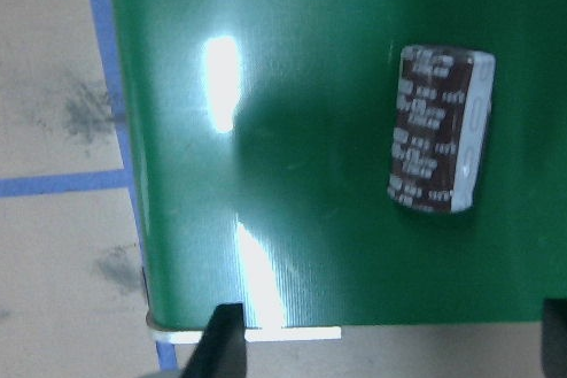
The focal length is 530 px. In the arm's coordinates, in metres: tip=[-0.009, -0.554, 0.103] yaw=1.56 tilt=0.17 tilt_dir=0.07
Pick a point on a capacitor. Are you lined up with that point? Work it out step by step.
Capacitor: at (441, 130)
Where the gripper would land: (378, 239)
Offset right in the image ≈ 0.020 m
Offset up in the image ≈ 0.047 m
Image right, in the arm's axes = (cos(yaw), sin(yaw)) = (cos(1.56), sin(1.56)) = (0.011, 1.000)
Image up, in the arm's axes = (-sin(yaw), cos(yaw)) = (-1.000, 0.011)
Move = offset right × image right + offset up × image up = 0.020 × (0.011, 1.000) + 0.047 × (-1.000, 0.011) = (-0.047, 0.021) m
Goal = tip + move = (-0.009, -0.554) + (-0.047, 0.021) = (-0.056, -0.533) m
Length of the move = √((-0.047)² + 0.021²) = 0.051 m
Lined up (within 0.02 m)? 0.051 ≥ 0.02, so no
